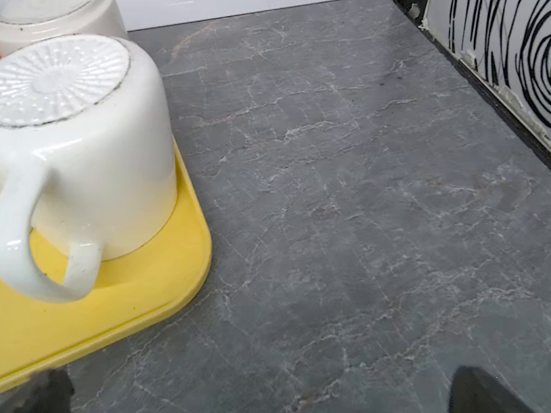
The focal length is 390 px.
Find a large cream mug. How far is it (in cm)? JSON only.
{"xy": [64, 134], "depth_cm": 16.1}
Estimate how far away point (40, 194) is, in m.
0.155
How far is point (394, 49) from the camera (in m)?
0.353
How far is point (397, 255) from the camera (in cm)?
21.6
